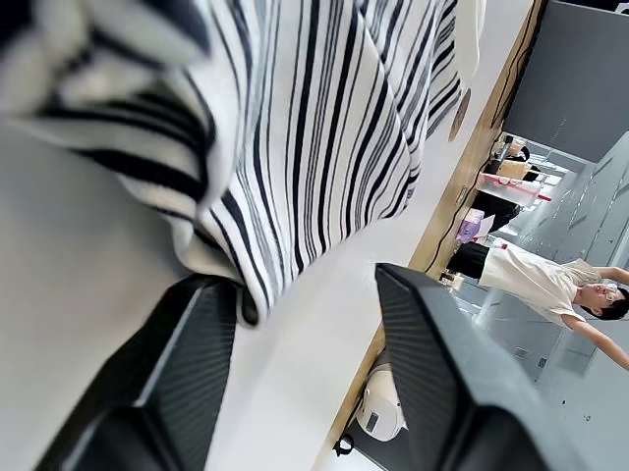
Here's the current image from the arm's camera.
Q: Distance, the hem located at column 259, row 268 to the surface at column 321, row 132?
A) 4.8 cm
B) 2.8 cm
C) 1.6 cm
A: A
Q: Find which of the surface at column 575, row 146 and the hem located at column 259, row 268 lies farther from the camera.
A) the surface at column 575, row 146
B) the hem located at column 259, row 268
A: A
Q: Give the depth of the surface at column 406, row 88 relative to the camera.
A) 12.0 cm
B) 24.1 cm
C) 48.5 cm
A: A
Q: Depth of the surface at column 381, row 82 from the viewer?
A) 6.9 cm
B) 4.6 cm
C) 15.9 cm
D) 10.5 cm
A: D
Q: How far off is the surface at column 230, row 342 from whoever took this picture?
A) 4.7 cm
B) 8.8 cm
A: B
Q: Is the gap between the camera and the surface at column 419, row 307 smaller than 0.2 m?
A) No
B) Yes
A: B
